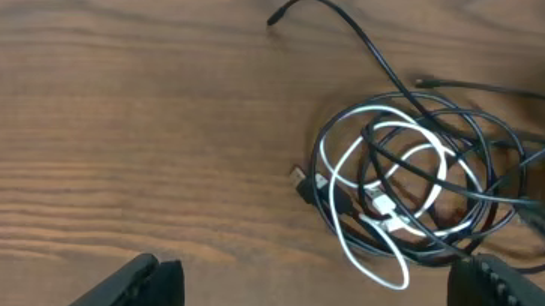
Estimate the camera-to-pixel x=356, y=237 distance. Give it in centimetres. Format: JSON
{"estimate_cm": 39.6}
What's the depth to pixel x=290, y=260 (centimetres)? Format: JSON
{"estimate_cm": 39.9}
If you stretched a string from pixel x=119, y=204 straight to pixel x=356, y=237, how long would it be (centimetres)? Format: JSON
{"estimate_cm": 19.8}
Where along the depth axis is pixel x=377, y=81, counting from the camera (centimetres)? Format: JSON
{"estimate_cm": 44.7}
